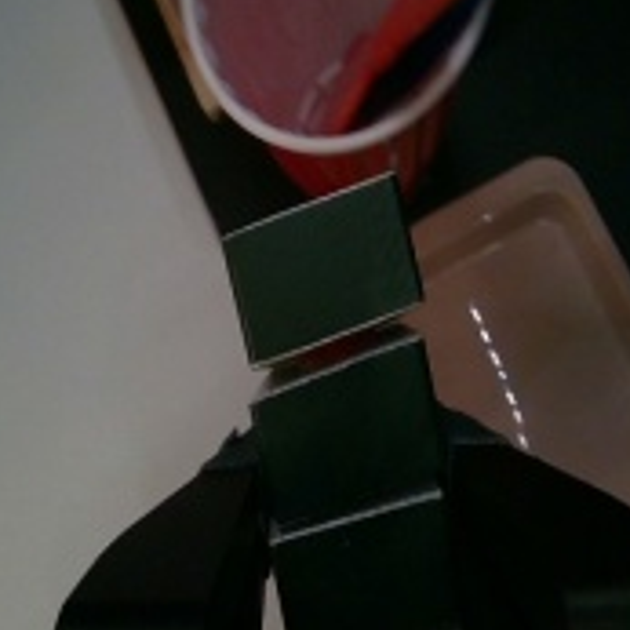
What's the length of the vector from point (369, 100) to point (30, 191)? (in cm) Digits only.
22.1
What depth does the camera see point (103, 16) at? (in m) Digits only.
0.329
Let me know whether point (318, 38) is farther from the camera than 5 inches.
Yes
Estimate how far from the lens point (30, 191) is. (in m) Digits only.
0.318
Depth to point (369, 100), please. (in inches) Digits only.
7.2
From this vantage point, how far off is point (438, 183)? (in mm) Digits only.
274
